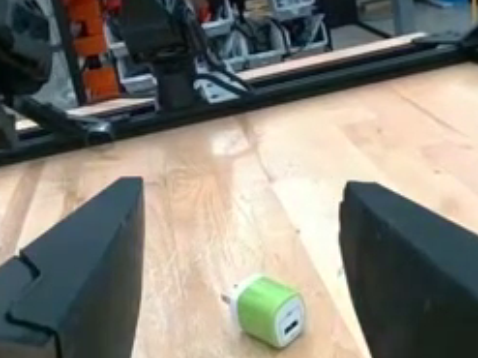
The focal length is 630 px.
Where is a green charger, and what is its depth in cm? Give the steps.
Position in the image: (264, 302)
Endpoints: (231, 292), (304, 328)
Size in the image = √((304 - 231)² + (328 - 292)²) = 81 px
Actual size ≈ 4.6 cm
Distance = focal length × actual size / size in the image = 630 × 4.6 / 81 = 35.8 cm
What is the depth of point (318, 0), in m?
2.386
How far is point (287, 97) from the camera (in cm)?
74.5
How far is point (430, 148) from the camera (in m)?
0.553
